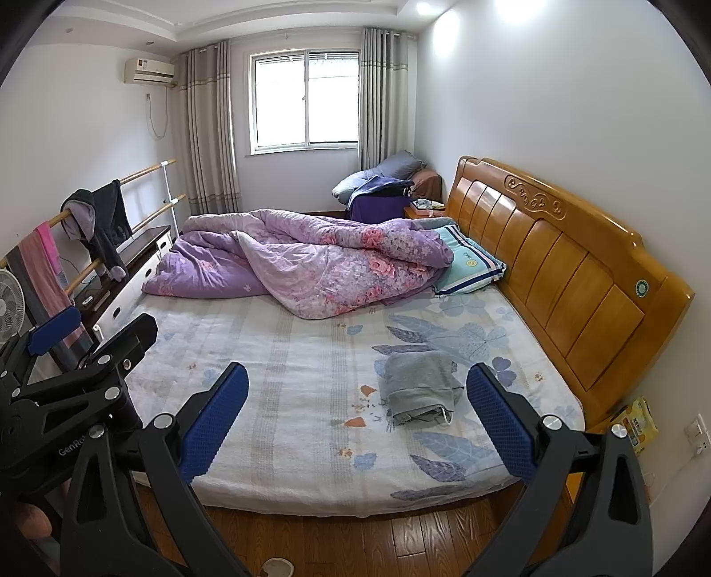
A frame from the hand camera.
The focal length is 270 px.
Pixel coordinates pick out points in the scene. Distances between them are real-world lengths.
point-to-point distance the point at x=363, y=381–the point at x=258, y=64 - 3.80 m
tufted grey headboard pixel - No tufted grey headboard visible
the wooden headboard at x=556, y=258 observed depth - 0.86 m
flowery bed sheet pixel - x=289, y=377
